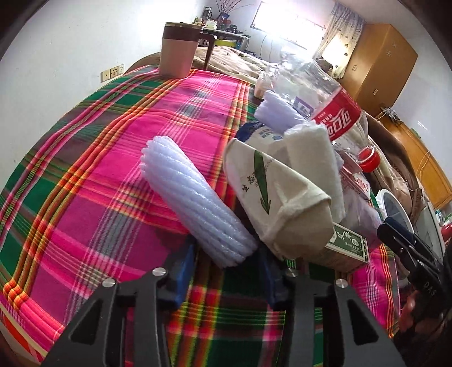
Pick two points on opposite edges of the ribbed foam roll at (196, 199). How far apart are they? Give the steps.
Real size ≈ 2.9 cm
Opposite edges: (177, 216), (211, 188)
Apparent size = √((211 - 177)² + (216 - 188)²) = 44 px
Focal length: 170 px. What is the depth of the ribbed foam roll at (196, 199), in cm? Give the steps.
Depth = focal length × real size / apparent size = 170 × 2.9 / 44 = 11.2 cm
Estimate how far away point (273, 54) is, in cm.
184.4
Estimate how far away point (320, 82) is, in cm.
11.8
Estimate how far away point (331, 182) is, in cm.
9.2
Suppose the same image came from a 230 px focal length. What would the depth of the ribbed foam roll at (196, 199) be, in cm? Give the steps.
Depth = focal length × real size / apparent size = 230 × 2.9 / 44 = 15.2 cm
